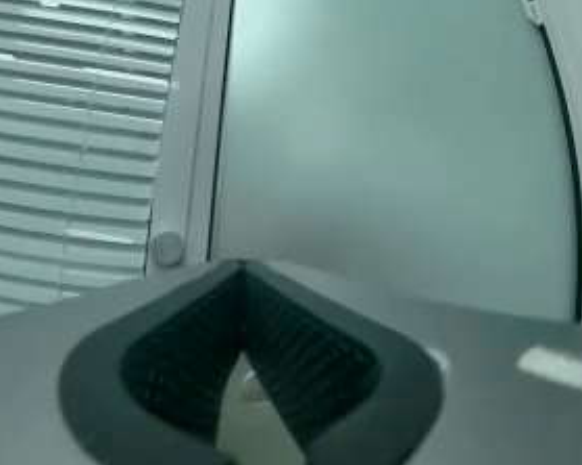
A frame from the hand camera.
Prompt: Which one is closer to the lens, the point at (23,230) or the point at (501,119), in this image?
Response: The point at (23,230).

Prompt: What's nearer the camera in this picture, the point at (370,74) or the point at (105,232)?
Response: The point at (105,232).

Prompt: Are the camera and the point at (63,117) separated by more than 4.2 inches?
Response: Yes.

Prompt: How much distance lies between the point at (501,119) and the point at (105,232), point to point? Spell it out.
Response: Twenty-five inches.

Prompt: I want to know how far the point at (117,159) is from the camera. Spell it out.
Response: Ten inches.

